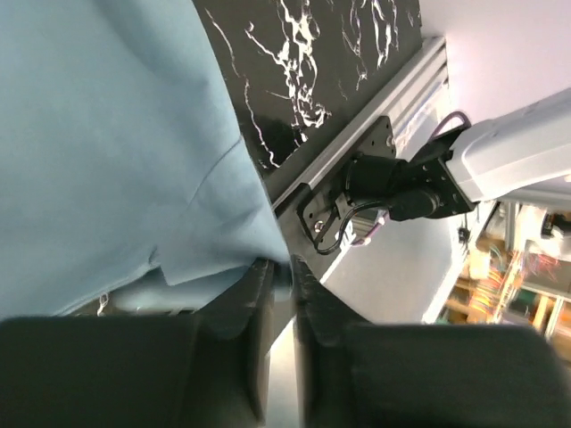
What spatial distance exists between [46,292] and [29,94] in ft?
0.388

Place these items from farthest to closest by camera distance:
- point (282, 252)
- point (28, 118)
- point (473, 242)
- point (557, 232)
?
point (557, 232) > point (473, 242) > point (28, 118) > point (282, 252)

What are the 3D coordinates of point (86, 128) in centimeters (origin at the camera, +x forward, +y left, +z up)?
(21.2, 12.4, 5.5)

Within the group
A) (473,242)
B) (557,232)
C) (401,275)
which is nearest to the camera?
(401,275)

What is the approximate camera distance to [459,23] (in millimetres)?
530

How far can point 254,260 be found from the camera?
14.4cm

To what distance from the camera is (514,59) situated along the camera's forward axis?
52.3 centimetres

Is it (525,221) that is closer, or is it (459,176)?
(459,176)

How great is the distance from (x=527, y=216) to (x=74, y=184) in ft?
4.515

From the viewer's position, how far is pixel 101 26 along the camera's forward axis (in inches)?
8.14

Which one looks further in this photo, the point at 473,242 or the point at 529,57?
the point at 473,242

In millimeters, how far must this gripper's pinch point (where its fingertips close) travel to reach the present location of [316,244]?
257

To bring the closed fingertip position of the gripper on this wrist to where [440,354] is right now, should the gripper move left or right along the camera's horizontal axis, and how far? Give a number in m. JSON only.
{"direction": "right", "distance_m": 0.016}

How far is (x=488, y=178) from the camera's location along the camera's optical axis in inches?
11.67

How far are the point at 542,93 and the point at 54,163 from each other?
64.6 centimetres

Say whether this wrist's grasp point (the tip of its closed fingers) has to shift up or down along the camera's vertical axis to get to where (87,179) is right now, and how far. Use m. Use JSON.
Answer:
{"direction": "up", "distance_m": 0.043}

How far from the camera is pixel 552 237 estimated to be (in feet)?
4.006

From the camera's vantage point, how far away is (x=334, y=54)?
1.229ft

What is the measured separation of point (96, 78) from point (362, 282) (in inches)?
16.95

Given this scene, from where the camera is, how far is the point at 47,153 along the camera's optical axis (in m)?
0.200

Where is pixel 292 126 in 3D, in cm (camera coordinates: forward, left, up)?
(35.2, -0.5, 9.2)

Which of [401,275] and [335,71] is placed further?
[401,275]

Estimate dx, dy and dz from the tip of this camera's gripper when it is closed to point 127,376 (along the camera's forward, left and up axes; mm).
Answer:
(-115, 14, 3)

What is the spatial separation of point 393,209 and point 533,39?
36.4cm

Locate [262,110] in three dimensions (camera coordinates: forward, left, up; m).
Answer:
(0.320, 0.022, 0.099)

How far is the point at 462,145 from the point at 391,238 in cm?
27.4

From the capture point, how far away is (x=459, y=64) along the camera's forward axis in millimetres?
574
